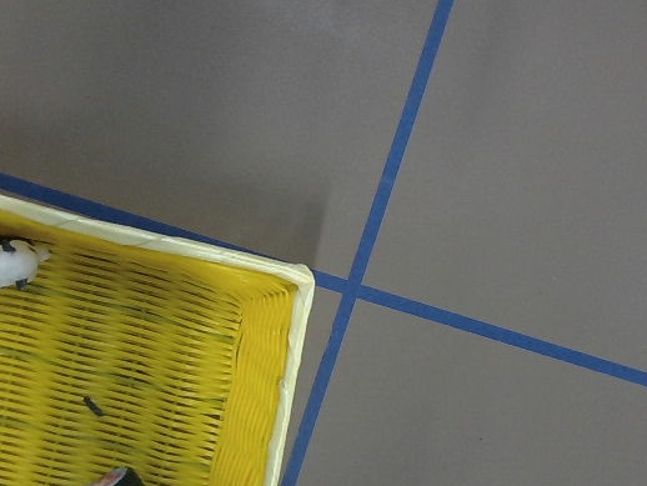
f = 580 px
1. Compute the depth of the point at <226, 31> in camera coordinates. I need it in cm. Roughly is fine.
38
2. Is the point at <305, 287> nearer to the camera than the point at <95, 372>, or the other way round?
point at <305, 287>
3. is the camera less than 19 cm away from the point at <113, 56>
No.
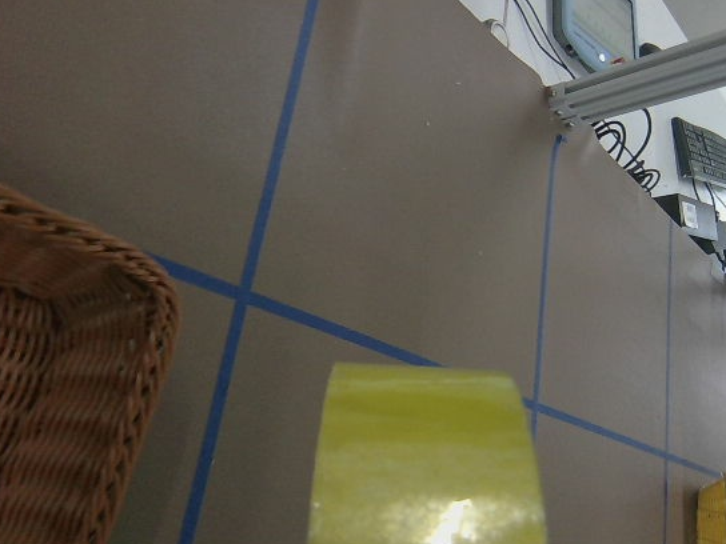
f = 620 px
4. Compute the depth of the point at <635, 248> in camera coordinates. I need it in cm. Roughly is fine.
94
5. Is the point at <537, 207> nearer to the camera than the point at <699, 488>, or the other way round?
point at <537, 207>
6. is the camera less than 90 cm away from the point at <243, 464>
Yes.
